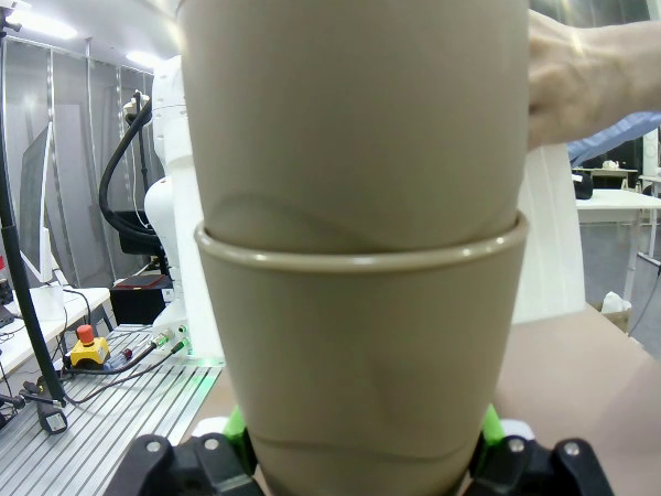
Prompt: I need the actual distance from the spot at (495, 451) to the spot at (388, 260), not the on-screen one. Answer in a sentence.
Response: That's roughly 6.7 centimetres.

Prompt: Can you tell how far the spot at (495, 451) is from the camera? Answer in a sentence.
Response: It's about 8.8 centimetres away.

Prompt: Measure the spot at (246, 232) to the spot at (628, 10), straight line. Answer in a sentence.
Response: That's roughly 657.0 centimetres.

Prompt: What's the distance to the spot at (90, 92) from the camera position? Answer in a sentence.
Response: It's 348.4 centimetres away.

